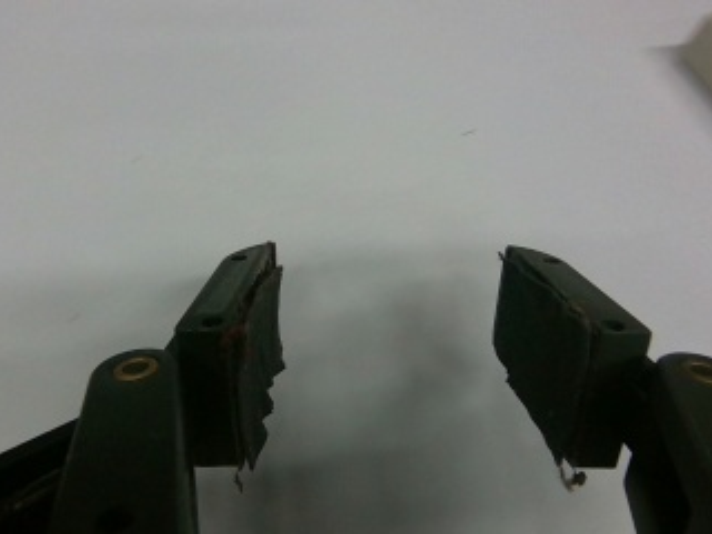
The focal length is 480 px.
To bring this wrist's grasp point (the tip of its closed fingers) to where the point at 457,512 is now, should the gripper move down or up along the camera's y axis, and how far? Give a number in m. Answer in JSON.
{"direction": "down", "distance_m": 0.049}

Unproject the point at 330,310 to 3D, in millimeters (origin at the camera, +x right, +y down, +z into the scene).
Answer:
(-6, 11, 121)

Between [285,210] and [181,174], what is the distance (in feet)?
0.11

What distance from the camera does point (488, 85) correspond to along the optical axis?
17.0 cm

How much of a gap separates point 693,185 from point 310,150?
122mm

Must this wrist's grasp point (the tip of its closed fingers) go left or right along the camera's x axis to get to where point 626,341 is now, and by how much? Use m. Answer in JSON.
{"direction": "right", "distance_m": 0.032}

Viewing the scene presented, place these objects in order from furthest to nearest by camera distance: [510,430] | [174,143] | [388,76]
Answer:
1. [388,76]
2. [174,143]
3. [510,430]

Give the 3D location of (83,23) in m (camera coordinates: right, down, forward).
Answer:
(-0.096, -0.086, 0.166)

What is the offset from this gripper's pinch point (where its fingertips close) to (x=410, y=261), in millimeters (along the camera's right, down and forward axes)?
(7, -4, 19)

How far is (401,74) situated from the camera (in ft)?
0.55

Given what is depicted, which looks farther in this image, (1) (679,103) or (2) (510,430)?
(1) (679,103)

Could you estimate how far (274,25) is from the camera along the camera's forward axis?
6.90 inches

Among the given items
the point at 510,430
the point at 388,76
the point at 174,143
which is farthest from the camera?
the point at 388,76

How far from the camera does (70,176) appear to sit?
13.3 centimetres

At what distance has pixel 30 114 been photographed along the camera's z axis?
143mm

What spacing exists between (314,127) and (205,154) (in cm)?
3.5

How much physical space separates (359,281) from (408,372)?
2.7cm

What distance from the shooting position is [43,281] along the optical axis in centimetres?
11.7

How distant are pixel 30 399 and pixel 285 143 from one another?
9.4 centimetres

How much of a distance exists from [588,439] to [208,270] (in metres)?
0.09

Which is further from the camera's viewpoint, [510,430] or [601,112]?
[601,112]

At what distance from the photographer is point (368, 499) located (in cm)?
10.1

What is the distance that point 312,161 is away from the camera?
144mm

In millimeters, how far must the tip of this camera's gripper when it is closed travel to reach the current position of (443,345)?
24

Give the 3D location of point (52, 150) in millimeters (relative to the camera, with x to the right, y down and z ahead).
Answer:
(-88, -34, 137)

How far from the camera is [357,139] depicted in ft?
0.49
